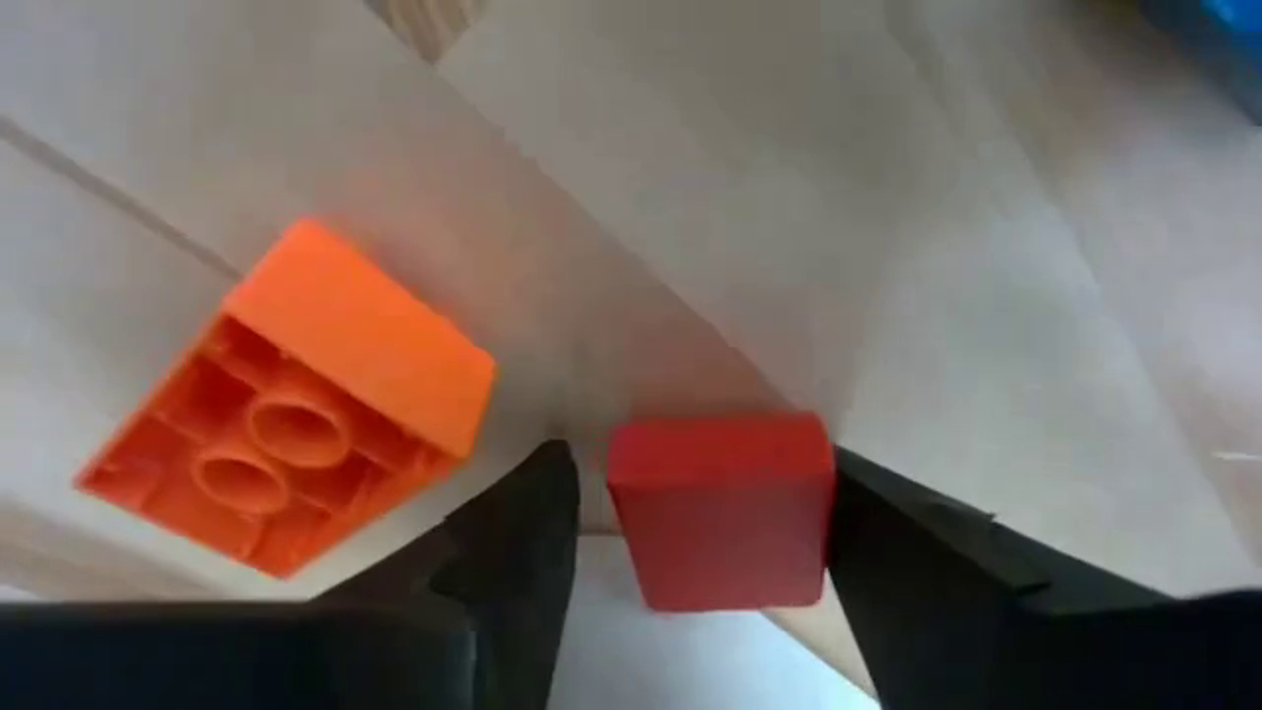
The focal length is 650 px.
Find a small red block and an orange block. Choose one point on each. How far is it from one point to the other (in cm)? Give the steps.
Small red block: pixel (720, 507), depth ≈ 10.1 cm
Orange block: pixel (286, 403), depth ≈ 7.9 cm
Gap in the image plane ≈ 5.9 cm
Depth gap = 10.1 - 7.9 = 2.2 cm
Total distance = √(gap in the image plane² + depth gap²) = √(5.9² + 2.2²) = 6.3 cm
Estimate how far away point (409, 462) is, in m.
0.088
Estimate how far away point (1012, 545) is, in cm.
7.0
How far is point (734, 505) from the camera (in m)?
0.100
